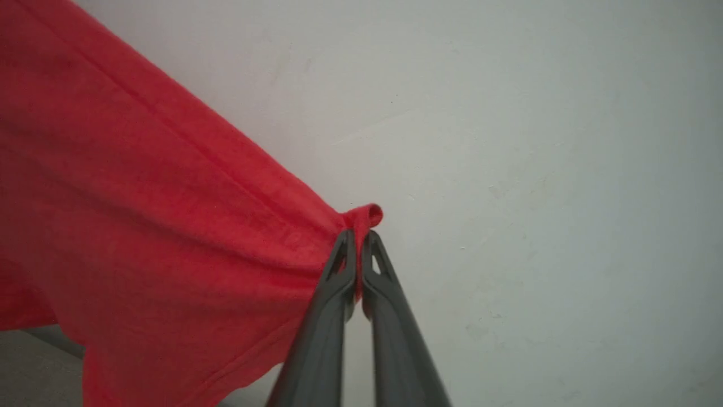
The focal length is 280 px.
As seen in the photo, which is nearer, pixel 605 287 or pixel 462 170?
pixel 462 170

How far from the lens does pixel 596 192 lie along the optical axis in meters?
0.225

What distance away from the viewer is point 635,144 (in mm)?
208

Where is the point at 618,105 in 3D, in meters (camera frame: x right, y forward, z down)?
(0.190, 0.198, -0.071)

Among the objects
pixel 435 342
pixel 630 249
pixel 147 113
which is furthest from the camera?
pixel 435 342

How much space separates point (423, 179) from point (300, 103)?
0.114 meters

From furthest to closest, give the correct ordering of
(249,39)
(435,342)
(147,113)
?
1. (435,342)
2. (249,39)
3. (147,113)

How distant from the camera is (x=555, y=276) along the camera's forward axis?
0.261m

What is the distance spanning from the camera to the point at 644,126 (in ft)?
0.665

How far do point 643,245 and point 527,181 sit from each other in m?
0.134

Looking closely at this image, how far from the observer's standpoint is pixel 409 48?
7.58 inches

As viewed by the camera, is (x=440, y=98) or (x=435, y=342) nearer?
(x=440, y=98)

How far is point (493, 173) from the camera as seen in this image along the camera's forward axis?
0.734 ft

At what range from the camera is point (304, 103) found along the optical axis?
211 mm

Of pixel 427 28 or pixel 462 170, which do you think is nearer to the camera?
pixel 427 28

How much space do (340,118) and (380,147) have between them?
38mm

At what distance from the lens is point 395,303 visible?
0.071 meters

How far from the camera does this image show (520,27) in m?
0.183

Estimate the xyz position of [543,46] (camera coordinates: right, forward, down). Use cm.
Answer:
(12.6, 18.7, -10.7)

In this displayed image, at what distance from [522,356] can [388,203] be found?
244mm

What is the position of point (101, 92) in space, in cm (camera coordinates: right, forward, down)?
(-16.2, 16.8, -6.9)

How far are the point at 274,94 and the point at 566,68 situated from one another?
210 millimetres

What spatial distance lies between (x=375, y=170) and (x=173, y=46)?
177 mm
